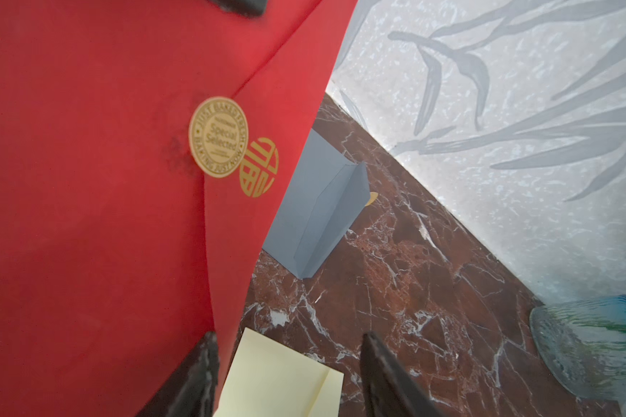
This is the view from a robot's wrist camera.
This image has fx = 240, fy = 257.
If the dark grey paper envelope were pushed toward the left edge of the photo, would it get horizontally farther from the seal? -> no
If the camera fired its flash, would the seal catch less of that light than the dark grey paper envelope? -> no
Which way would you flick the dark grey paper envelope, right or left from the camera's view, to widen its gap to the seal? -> right
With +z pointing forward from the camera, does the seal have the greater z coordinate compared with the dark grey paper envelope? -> no
